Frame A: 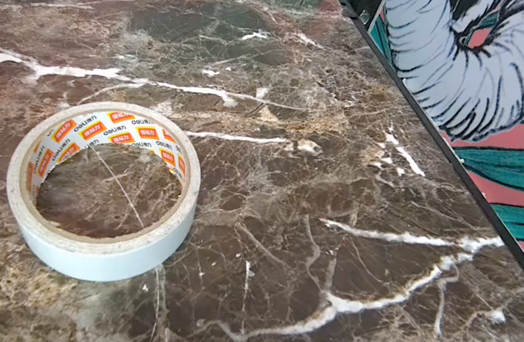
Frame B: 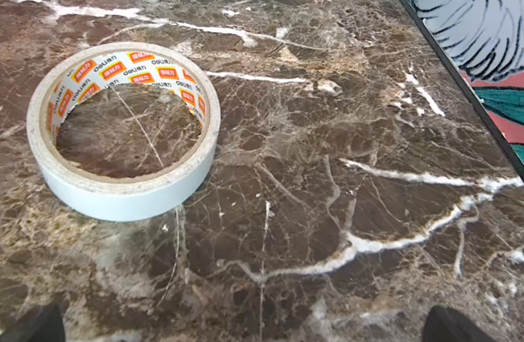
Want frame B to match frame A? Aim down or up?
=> up
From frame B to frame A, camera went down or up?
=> up
